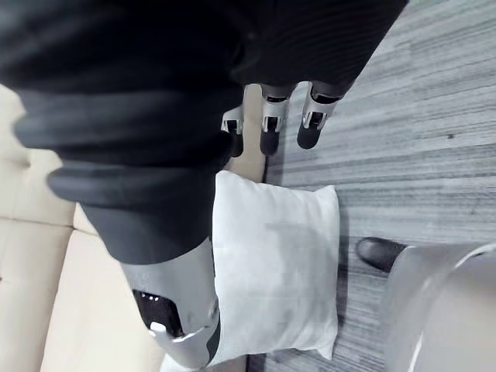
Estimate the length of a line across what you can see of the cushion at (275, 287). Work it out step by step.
Physical size ~ 34.6 cm
Opposite edges: (275, 187), (275, 349)
Apparent size = 349 - 187 = 162 px
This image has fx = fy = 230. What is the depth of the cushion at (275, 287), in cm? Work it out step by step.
Distance = focal length * physical size / apparent size = 230 * 34.6 / 162 = 49.1 cm
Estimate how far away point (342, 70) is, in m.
0.082
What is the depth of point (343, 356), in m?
0.552
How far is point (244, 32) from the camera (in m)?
0.050
